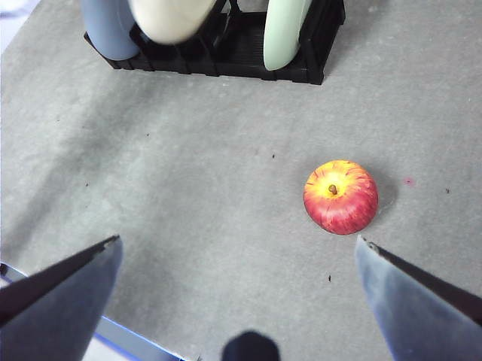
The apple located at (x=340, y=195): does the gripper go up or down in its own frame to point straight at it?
It's down.

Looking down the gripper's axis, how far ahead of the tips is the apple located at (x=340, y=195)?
Roughly 178 mm ahead of the tips.

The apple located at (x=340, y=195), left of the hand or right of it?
Right for the apple located at (x=340, y=195).

